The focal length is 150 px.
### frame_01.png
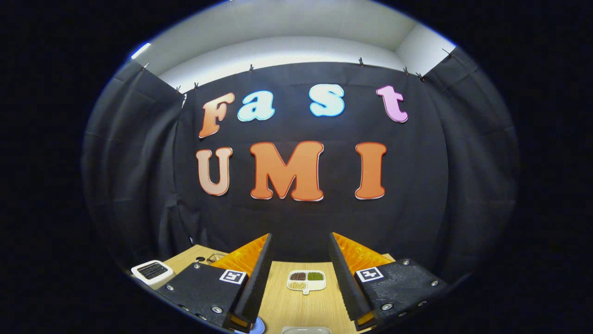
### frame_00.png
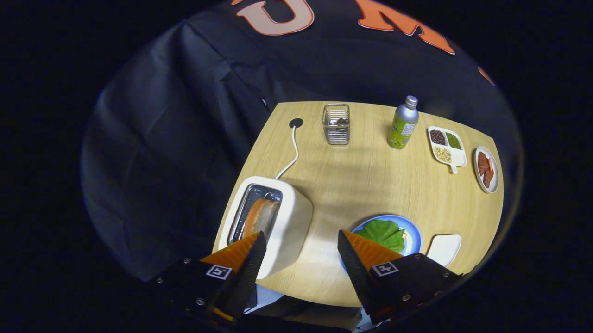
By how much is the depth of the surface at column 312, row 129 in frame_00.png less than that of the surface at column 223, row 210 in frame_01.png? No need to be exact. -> 29 centimeters.
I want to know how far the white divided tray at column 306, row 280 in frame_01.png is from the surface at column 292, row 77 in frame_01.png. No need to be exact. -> Approx. 114 centimeters.
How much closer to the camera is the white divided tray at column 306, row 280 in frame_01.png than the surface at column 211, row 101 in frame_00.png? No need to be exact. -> 16 centimeters.
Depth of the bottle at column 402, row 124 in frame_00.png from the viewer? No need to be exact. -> Approx. 30 centimeters.
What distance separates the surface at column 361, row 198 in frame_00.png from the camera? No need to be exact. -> Approx. 38 centimeters.
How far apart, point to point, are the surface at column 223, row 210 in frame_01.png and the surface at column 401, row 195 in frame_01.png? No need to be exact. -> Approx. 99 centimeters.
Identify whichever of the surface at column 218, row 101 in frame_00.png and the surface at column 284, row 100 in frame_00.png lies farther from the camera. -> The surface at column 284, row 100 in frame_00.png.
